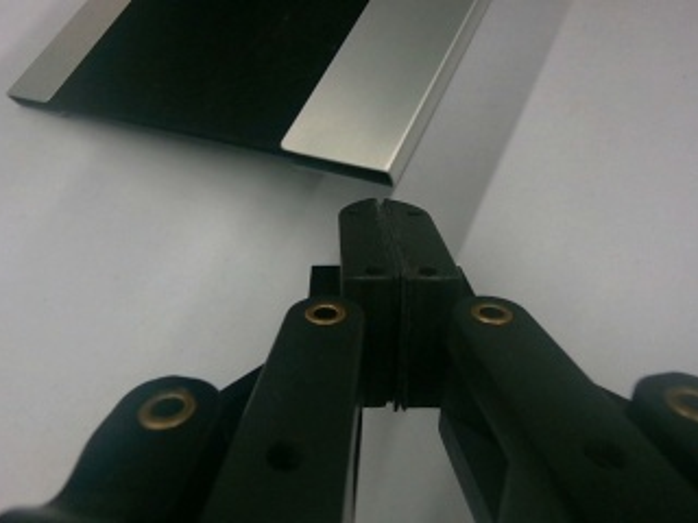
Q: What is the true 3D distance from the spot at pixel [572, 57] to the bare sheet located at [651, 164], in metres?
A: about 0.043 m
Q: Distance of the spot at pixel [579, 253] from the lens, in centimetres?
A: about 11.5 cm
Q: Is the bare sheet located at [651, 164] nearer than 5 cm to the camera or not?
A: no
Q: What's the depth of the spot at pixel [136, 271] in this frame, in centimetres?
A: about 13.4 cm
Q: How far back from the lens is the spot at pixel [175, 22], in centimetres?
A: about 17.3 cm
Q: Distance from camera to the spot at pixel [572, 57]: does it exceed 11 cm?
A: yes
